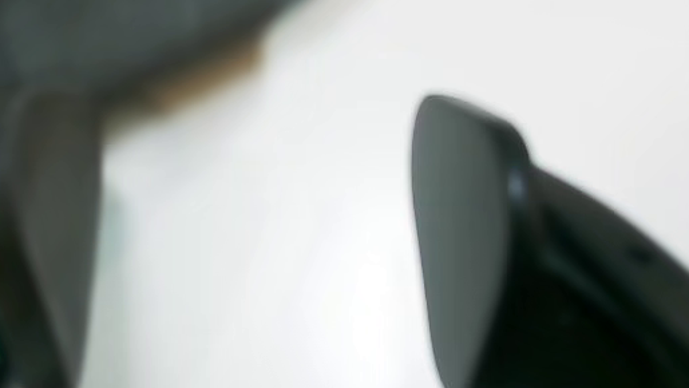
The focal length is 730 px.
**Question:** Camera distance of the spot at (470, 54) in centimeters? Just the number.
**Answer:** 15.2

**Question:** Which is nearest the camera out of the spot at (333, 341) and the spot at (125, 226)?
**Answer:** spot at (125, 226)

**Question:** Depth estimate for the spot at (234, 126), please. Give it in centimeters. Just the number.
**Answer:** 13.7

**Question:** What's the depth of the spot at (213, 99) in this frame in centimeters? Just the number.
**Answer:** 13.5

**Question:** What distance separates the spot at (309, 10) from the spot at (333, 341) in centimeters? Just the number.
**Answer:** 6.7

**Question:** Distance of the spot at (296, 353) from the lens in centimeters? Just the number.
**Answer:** 15.1

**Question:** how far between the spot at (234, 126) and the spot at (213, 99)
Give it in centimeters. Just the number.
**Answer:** 0.6

